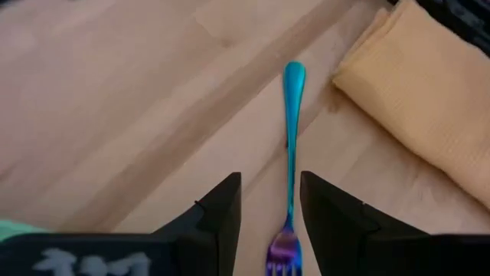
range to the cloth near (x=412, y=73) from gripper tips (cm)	17.7
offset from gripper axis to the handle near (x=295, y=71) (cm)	right: 3.1, then up: 3.5
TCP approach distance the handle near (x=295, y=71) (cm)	12.3
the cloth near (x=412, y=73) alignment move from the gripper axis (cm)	right: 12.8, then up: 3.5
